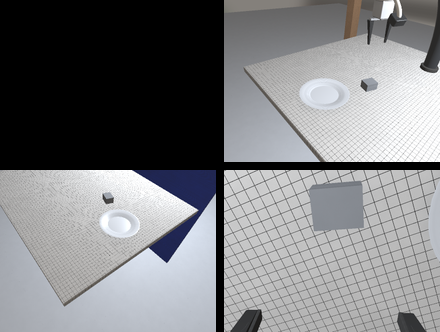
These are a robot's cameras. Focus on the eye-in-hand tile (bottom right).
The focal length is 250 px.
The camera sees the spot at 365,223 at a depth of 12 inches.
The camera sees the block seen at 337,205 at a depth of 10 inches.
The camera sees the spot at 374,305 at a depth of 14 inches.
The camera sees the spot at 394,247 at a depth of 12 inches.
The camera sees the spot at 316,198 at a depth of 10 inches.
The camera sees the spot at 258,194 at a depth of 12 inches.
